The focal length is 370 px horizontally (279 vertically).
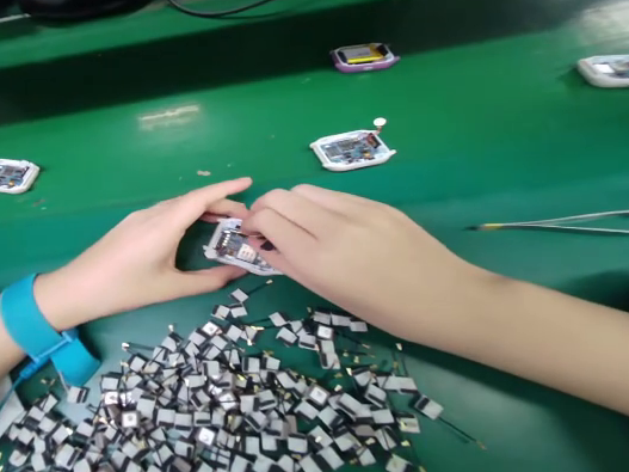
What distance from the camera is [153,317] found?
22.4cm

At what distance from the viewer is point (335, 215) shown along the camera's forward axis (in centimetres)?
19.3

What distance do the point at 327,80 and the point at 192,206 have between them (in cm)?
22.3

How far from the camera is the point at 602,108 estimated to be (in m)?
0.35

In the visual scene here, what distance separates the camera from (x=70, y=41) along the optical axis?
1.221ft

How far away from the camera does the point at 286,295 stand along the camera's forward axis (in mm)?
247

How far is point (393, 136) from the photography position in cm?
31.3

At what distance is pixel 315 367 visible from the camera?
0.23 m

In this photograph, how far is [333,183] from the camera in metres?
0.29

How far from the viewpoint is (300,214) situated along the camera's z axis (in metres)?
0.20

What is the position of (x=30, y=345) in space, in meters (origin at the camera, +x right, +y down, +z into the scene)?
(-0.139, 0.079, 0.173)

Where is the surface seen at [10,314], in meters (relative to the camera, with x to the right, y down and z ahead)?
(-0.149, 0.058, 0.165)

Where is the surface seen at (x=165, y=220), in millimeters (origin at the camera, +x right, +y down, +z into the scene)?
(-77, -8, 194)
